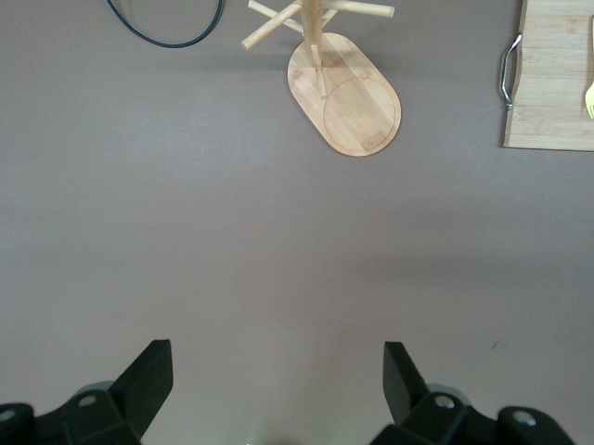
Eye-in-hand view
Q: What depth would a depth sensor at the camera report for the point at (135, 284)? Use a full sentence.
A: The depth at the point at (135, 284) is 68.3 cm.
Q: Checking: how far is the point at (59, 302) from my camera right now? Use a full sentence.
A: Relative to the camera, the point at (59, 302) sits at a depth of 69.7 cm.
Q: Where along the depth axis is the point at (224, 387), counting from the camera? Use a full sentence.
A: Relative to the camera, the point at (224, 387) sits at a depth of 70.7 cm.
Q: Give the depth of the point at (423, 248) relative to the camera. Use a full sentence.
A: The depth of the point at (423, 248) is 64.3 cm.
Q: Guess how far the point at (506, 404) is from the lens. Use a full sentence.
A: Seen from the camera, the point at (506, 404) lies at a depth of 68.1 cm.
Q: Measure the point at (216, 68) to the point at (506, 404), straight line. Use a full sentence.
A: Going straight from the point at (216, 68) to the point at (506, 404) covers 81.7 cm.
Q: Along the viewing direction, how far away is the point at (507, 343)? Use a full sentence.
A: The range from the camera to the point at (507, 343) is 66.2 cm.
